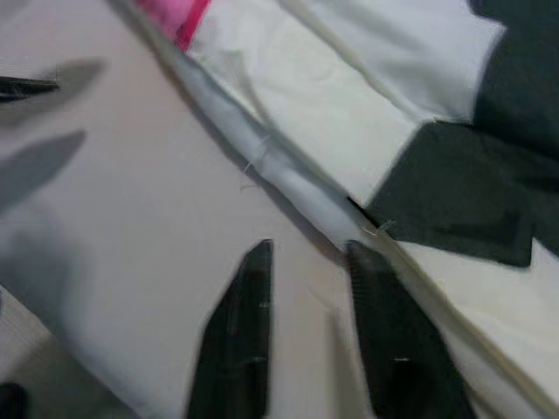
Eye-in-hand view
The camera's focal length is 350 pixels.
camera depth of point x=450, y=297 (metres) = 0.12
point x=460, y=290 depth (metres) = 0.12
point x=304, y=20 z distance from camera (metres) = 0.15
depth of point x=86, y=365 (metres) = 0.15
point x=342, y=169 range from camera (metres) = 0.13
